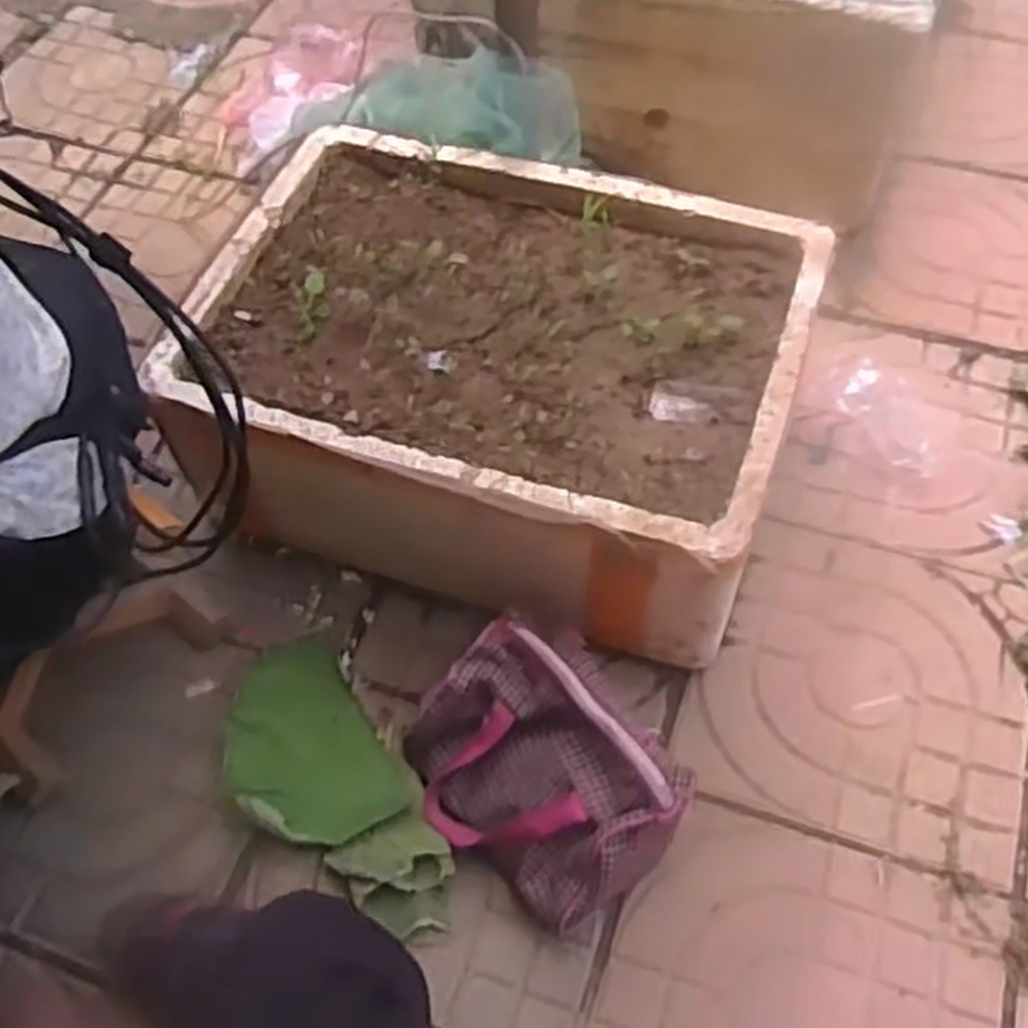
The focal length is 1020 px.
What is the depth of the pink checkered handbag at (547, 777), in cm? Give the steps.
Opposite edges: (447, 669), (640, 880)
True size ≈ 23.9 cm
Size in the image = √((640 - 447)² + (880 - 669)²) = 286 px
Distance from the camera = focal length × true size / size in the image = 1020 × 23.9 / 286 = 85.2 cm
